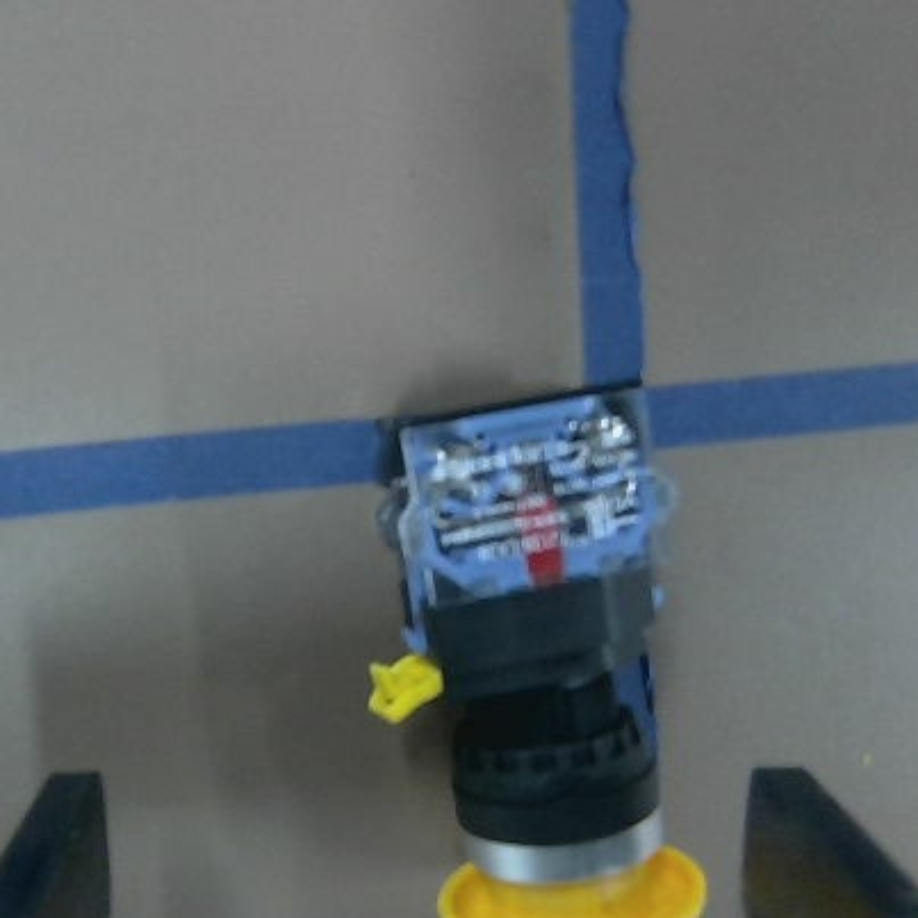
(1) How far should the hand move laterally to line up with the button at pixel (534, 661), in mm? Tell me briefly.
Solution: From here, 14mm to the right.
